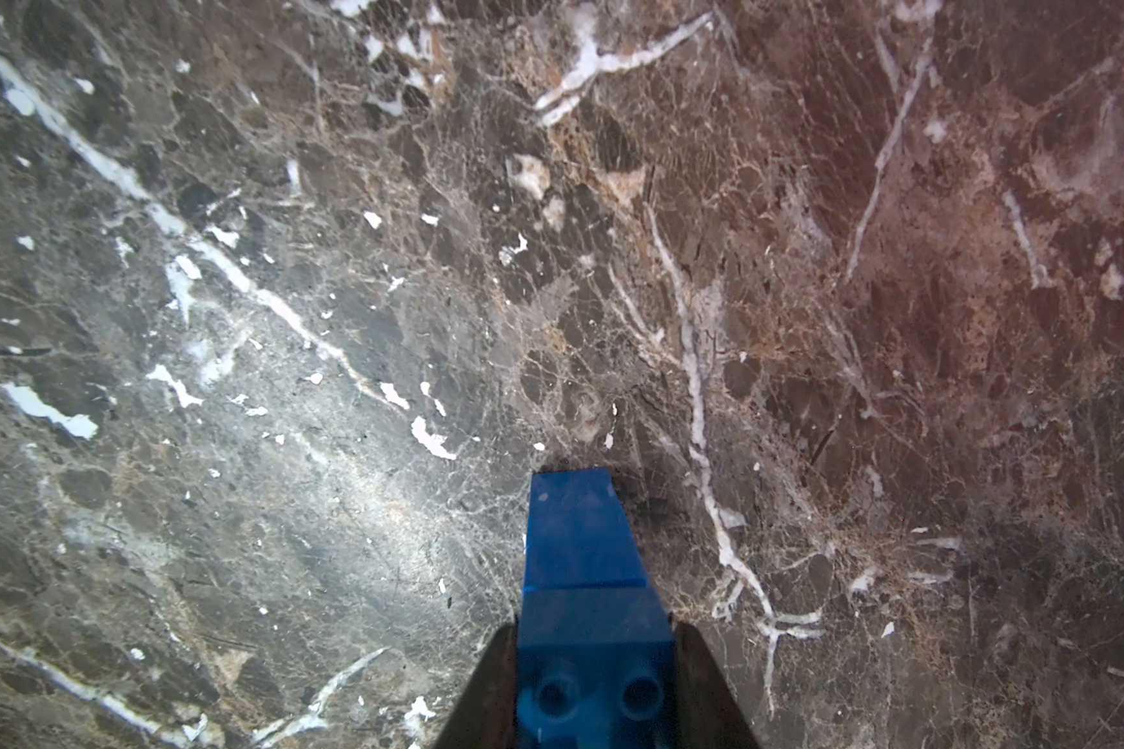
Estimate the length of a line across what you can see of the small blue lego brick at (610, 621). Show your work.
True span ≈ 3.1 cm
Endpoints: (520, 621), (668, 621)
Span in pixels = 668 - 520 = 148 px
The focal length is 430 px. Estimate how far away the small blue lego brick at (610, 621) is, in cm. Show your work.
Depth = focal length * true span / span in pixels = 430 * 3.1 / 148 = 9.0 cm
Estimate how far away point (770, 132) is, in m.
0.166
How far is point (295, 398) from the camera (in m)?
0.166
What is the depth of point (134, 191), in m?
0.148
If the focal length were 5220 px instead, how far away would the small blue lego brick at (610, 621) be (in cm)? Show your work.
Depth = focal length * true span / span in pixels = 5220 * 3.1 / 148 = 109.3 cm
